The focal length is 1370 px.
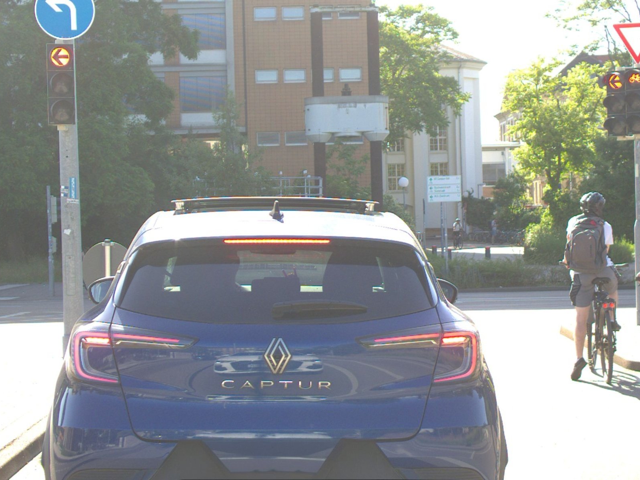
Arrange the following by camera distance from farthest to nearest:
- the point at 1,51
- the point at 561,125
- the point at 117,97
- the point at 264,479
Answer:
the point at 561,125, the point at 117,97, the point at 1,51, the point at 264,479

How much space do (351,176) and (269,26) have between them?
18.8 m

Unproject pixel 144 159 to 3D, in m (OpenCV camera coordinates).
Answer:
(-8.08, -3.69, 63.16)

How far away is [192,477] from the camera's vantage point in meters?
4.83

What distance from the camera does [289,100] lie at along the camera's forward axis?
79467 millimetres

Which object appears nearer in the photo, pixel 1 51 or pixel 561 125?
pixel 1 51

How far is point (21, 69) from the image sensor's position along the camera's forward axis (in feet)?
167

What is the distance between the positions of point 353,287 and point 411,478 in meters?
0.72

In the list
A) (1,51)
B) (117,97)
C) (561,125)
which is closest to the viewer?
(1,51)

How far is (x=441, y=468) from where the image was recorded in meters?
4.89

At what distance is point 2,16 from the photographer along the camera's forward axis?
52178 mm

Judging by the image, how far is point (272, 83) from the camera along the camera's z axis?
79.5m

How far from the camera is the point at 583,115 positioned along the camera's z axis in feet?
248

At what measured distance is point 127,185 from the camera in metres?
53.4

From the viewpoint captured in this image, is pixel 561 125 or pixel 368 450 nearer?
pixel 368 450

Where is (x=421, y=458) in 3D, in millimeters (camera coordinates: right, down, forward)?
(365, 775, 4905)

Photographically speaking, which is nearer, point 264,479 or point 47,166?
point 264,479

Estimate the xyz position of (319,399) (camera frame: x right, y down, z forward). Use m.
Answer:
(0.00, 0.56, 4.89)

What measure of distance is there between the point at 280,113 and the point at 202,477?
75.1m

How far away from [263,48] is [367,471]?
75.5 m

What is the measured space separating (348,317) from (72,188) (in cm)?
4895

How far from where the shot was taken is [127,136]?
5286 cm

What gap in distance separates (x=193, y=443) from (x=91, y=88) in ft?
163
